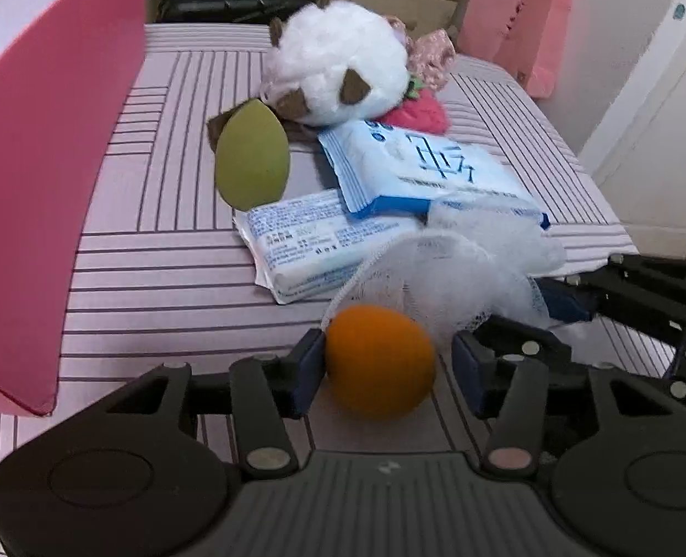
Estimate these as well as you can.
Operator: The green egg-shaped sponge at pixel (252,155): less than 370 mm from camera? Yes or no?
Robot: yes
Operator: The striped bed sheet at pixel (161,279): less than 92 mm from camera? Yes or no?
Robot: no
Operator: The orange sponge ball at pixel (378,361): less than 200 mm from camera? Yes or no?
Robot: yes
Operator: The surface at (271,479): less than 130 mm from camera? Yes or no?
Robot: yes
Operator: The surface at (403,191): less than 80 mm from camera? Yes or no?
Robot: no
